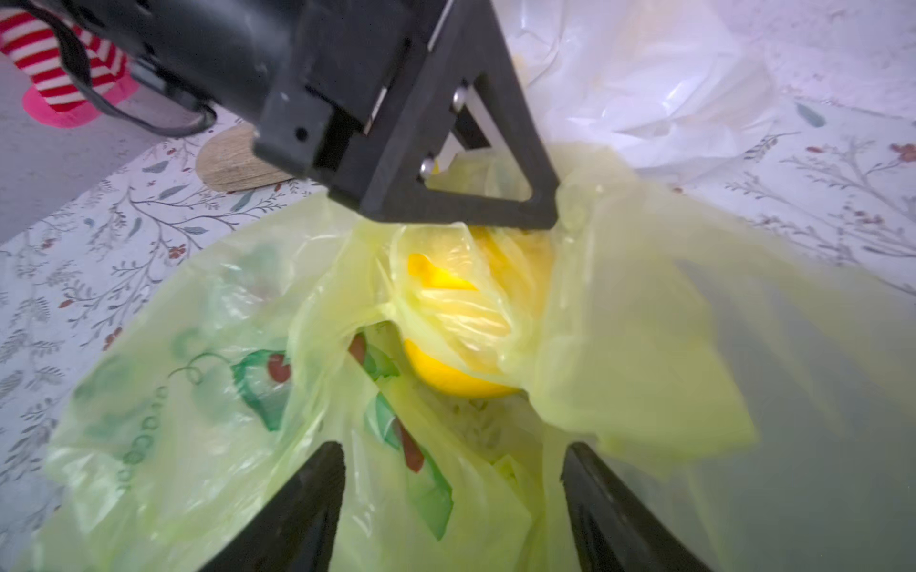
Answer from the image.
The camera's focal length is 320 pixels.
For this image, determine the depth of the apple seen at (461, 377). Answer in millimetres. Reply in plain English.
129 millimeters or so.
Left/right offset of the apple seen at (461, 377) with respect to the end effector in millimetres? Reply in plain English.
2 millimeters to the right, more or less.
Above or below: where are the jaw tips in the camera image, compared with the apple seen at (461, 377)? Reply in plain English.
In the camera image, the jaw tips are below the apple seen at (461, 377).
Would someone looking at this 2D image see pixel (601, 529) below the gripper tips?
Yes.
